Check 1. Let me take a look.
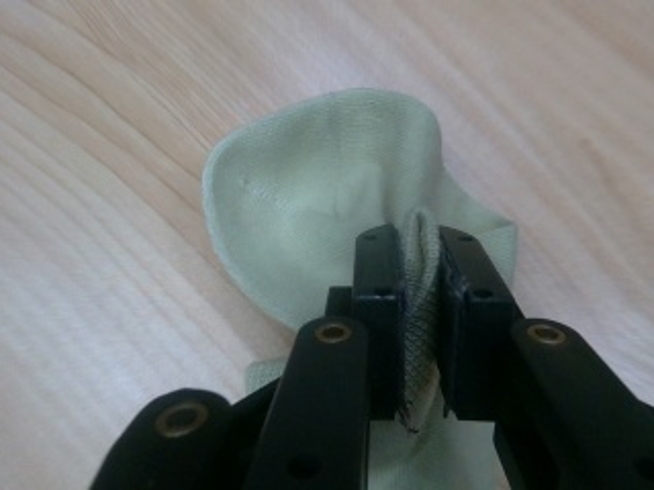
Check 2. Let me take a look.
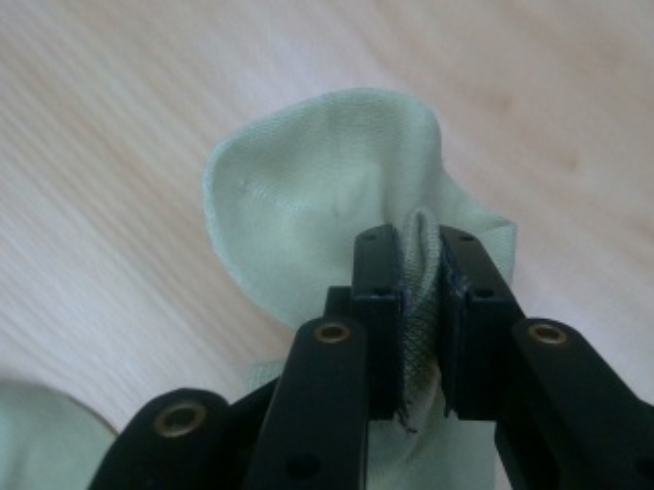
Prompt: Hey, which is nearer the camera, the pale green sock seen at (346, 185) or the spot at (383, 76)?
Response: The pale green sock seen at (346, 185)

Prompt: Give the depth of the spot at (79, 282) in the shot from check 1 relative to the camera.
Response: Roughly 139 mm

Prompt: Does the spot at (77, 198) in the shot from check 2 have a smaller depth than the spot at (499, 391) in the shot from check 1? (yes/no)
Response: No

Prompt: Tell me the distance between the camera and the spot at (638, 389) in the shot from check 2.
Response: Roughly 169 mm

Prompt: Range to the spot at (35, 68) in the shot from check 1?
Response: Roughly 157 mm

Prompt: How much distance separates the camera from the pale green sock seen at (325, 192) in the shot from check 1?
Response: Roughly 130 mm

